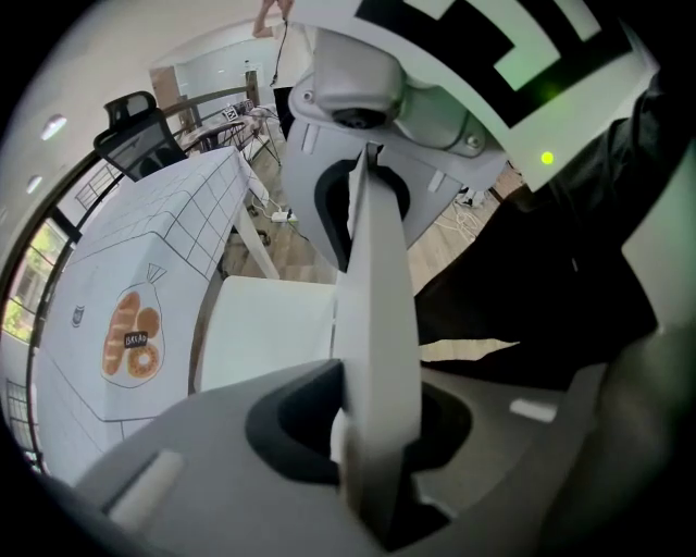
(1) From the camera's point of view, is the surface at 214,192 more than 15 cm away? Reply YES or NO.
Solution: YES
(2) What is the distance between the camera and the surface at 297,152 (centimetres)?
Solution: roughly 6.9 cm
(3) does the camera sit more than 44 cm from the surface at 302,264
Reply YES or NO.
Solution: YES
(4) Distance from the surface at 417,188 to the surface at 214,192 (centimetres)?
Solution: roughly 48.1 cm
